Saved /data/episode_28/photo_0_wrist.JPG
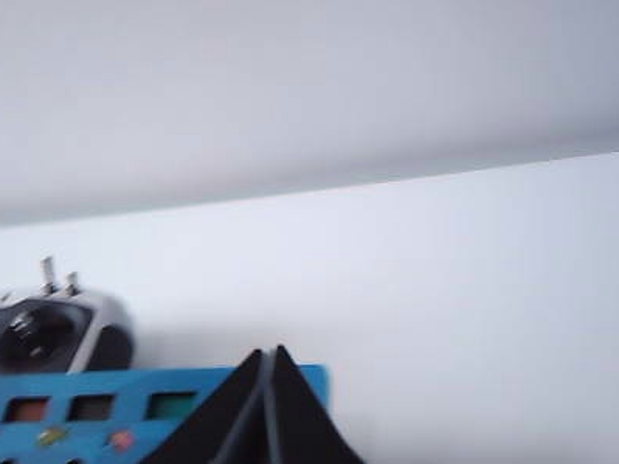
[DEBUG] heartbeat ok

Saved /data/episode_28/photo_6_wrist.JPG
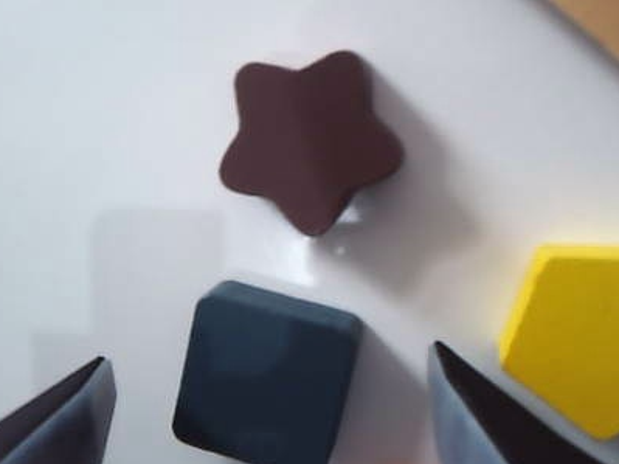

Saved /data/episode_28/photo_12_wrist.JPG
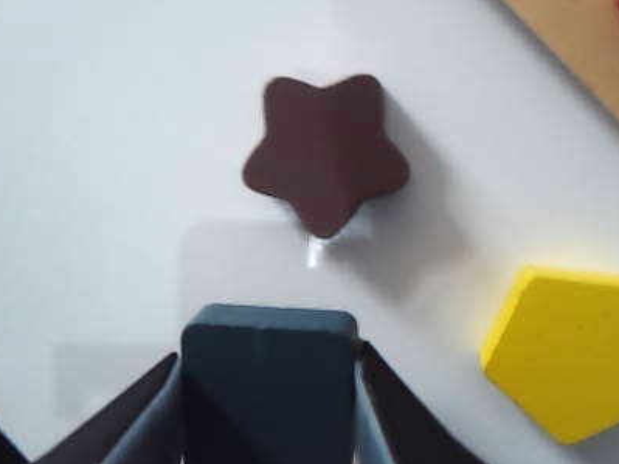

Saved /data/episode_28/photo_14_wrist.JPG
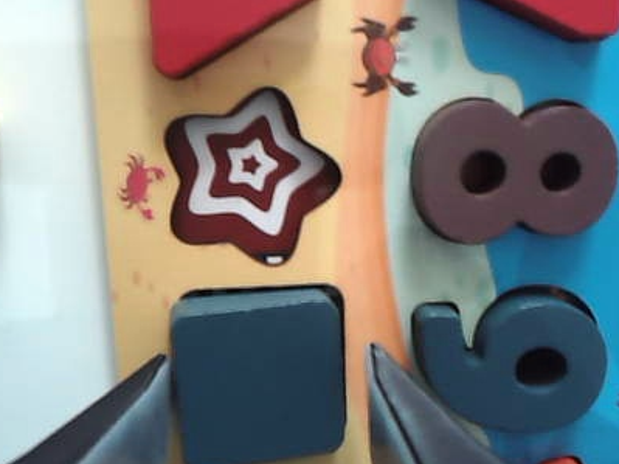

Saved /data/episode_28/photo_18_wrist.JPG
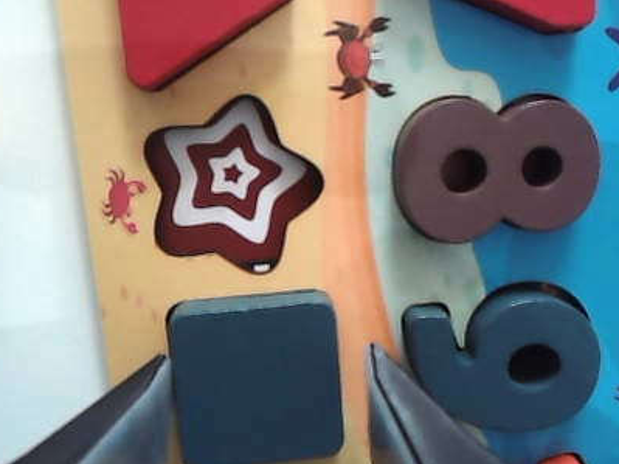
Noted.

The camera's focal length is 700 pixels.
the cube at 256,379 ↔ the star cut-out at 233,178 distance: 40 millimetres
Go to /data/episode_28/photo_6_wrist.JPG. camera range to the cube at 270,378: 140 millimetres
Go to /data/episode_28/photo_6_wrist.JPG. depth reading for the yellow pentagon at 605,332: 124 millimetres
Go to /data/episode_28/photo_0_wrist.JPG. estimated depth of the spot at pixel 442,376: 387 millimetres
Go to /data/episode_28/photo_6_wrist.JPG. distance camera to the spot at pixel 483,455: 85 millimetres
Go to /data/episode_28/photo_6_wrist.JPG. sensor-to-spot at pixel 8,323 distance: 167 millimetres
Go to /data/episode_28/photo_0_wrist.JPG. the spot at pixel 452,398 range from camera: 373 millimetres
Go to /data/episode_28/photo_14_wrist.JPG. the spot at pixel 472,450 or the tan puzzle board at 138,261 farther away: the tan puzzle board at 138,261
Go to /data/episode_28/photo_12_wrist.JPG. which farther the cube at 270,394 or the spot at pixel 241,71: the spot at pixel 241,71
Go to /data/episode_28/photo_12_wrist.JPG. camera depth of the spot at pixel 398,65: 148 millimetres
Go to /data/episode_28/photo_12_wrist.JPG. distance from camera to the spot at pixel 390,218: 155 millimetres
